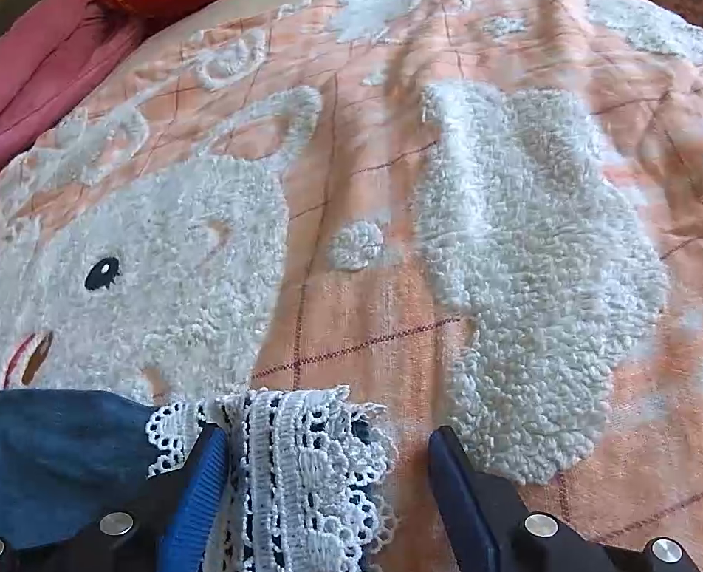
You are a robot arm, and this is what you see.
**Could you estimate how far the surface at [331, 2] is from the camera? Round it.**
Somewhere near 38 cm.

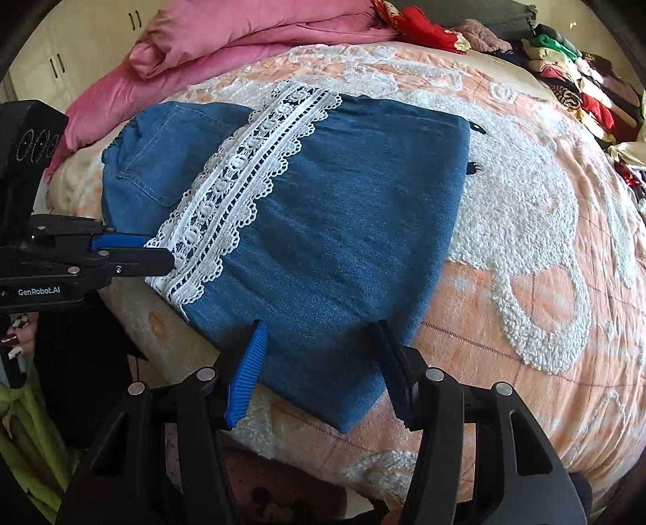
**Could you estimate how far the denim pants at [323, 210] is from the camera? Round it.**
Somewhere near 14 cm.

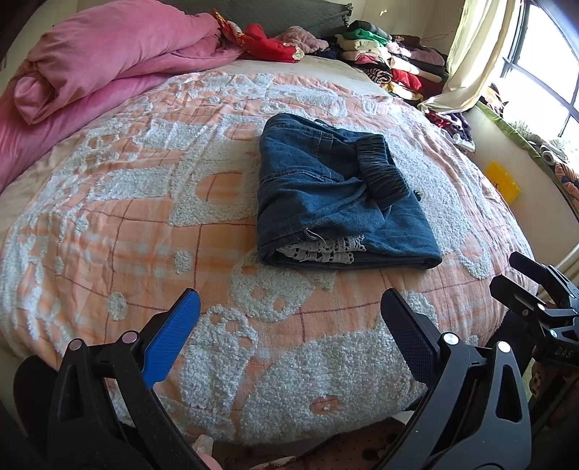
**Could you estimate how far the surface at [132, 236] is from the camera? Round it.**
Somewhere near 15 cm.

